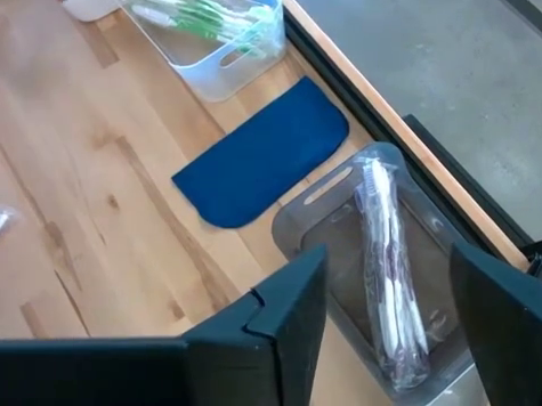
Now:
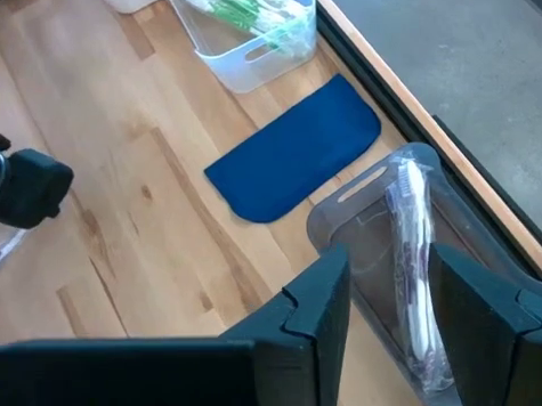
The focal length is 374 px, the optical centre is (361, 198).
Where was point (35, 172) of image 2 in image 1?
out of view
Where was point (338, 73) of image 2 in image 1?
[305, 76]
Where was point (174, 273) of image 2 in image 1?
[142, 282]
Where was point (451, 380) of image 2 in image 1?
[422, 377]
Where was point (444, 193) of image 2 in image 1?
[411, 191]
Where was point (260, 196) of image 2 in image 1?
[229, 201]
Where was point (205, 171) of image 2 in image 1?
[173, 178]
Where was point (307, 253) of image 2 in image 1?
[276, 256]
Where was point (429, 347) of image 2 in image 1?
[399, 345]
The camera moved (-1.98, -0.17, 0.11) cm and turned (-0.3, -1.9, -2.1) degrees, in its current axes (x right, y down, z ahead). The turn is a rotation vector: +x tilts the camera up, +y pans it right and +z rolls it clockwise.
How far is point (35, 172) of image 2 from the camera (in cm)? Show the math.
Same point in image 1: out of view, so can't triangulate
Estimated depth: about 32.0 cm
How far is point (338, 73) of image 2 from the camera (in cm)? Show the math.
Same point in image 1: (305, 76)
Lens distortion: small
With the camera's turn undone = (305, 76) rotated by (0.3, 1.9, 2.1) degrees = (322, 73)
Disparity in x = 322 - 338 = -16 px
Pixels from centre = 322 - 361 = -39 px
Depth = (focal length * move right - pixels from centre * move ahead) / disparity = (374 * (-1.98) - (-39) * 0.11) / (-16) = (-740.52 - (-4.29)) / (-16) = -736.23 / (-16) = 46.0 cm
